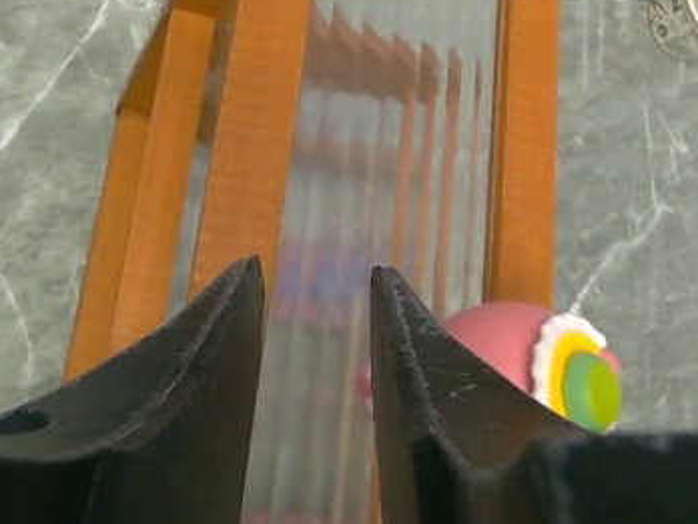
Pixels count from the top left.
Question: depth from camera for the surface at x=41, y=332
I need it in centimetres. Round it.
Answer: ~44 centimetres

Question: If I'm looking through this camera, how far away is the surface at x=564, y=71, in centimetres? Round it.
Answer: ~65 centimetres

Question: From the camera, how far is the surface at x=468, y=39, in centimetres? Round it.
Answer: ~25 centimetres

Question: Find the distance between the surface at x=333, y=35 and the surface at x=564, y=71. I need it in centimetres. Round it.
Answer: ~47 centimetres

